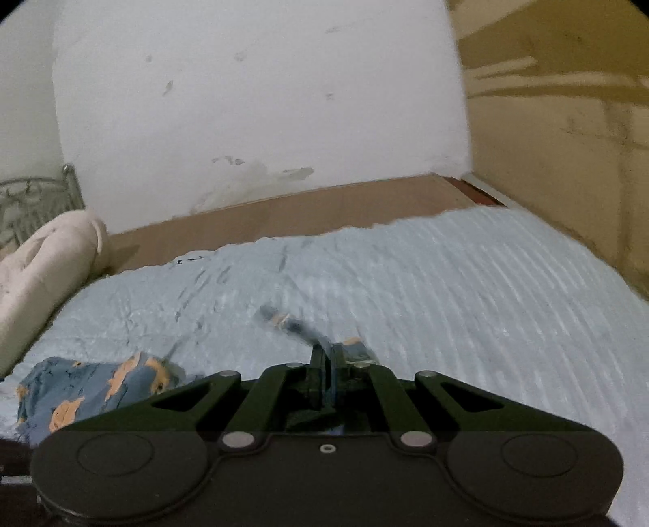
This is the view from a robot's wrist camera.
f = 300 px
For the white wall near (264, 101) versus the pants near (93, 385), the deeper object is the white wall.
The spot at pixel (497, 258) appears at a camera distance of forty-one centimetres.
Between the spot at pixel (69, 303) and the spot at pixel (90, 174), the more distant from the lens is the spot at pixel (90, 174).
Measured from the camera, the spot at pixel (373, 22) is ninety-seven centimetres away.
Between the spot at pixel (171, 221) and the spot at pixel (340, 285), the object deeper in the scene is the spot at pixel (171, 221).
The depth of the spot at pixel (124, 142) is one hundred thirty-one centimetres.
